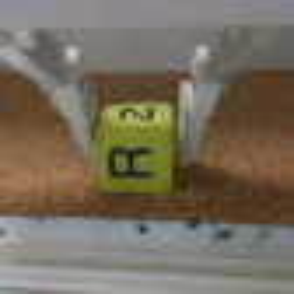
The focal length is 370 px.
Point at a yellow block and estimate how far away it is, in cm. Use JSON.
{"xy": [138, 155], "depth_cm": 16.8}
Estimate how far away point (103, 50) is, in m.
0.436
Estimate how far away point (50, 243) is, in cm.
15.7
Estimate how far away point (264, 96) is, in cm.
32.2
